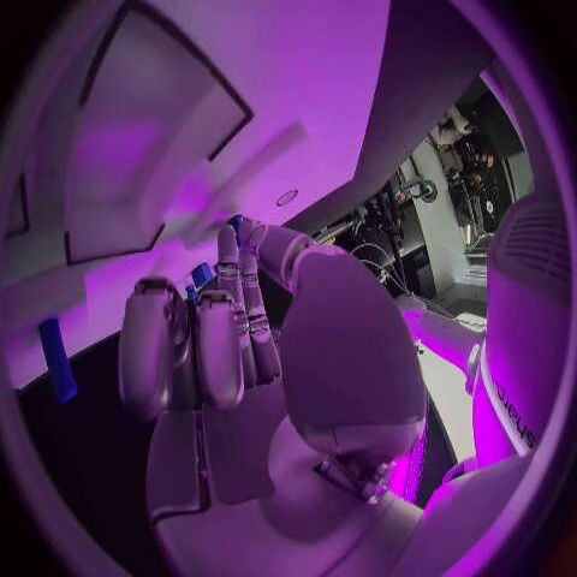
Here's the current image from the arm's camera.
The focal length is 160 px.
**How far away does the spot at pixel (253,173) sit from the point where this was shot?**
0.089 meters

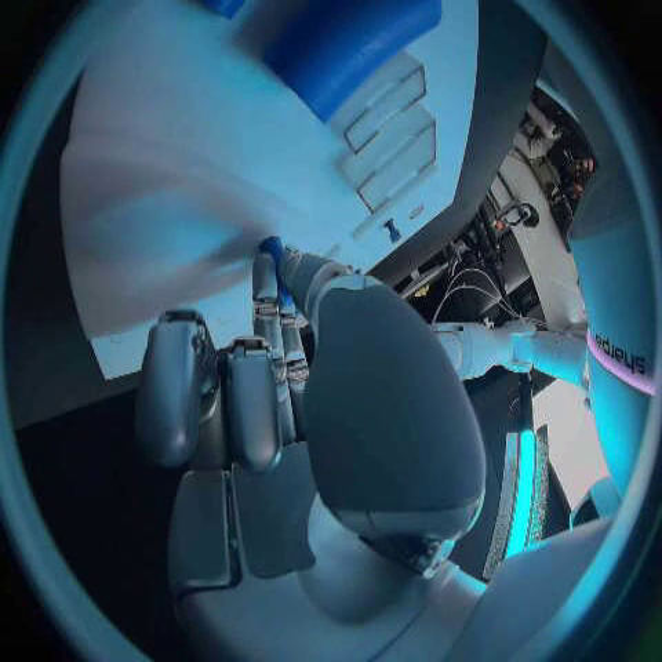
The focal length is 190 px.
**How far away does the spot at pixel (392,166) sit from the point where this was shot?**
0.106 meters

